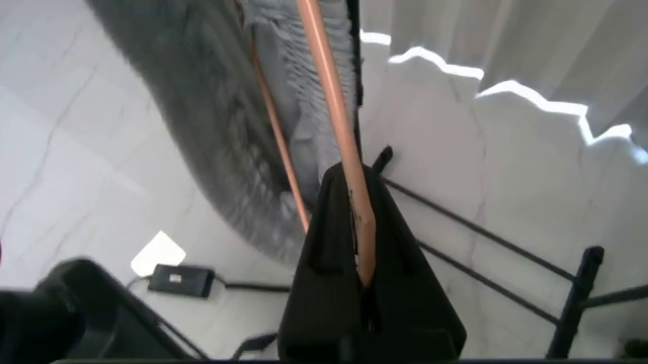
Is it the case that the surface at (43, 157) lies farther from the camera than the surface at (613, 222)? Write 1 for yes and 0 for no.
Answer: 1
Depth reading at the surface at (616, 32), in cm?
Answer: Approx. 95.5 centimetres.
Work out how far the surface at (572, 71) is from the surface at (172, 309). [cm]
Answer: Approx. 159.8 centimetres.
Estimate the distance from the camera to the surface at (572, 71). [cm]
Answer: Approx. 111.1 centimetres.
What's the camera's distance to the surface at (172, 309), in cm?
Answer: Approx. 111.4 centimetres.
Between the surface at (170, 243) and the surface at (616, 32), what's the distance, in cm?
Answer: Approx. 160.5 centimetres.
distance from camera to the surface at (170, 243), in cm?
Answer: Approx. 122.1 centimetres.
